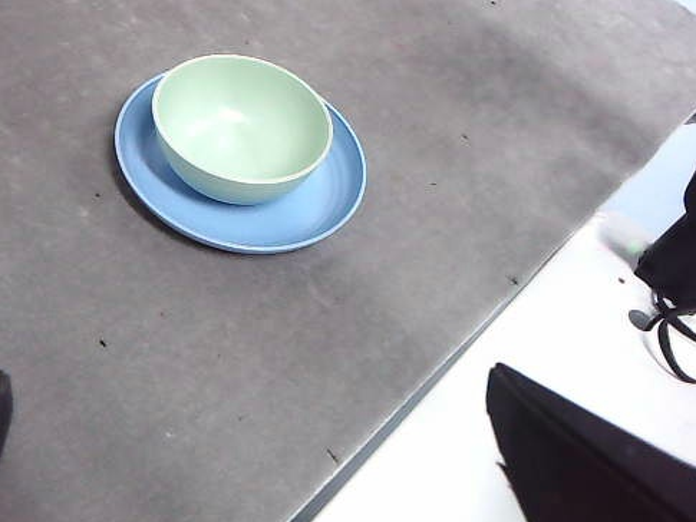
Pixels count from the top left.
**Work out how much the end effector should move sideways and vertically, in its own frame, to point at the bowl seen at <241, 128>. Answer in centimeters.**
1.0 cm to the left, then 4.2 cm down

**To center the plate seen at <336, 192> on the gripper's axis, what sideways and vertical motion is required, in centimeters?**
6.6 cm to the right, then 8.3 cm down

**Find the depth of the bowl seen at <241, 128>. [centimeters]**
55.1 cm

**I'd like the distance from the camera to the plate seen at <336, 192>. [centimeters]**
51.6 cm

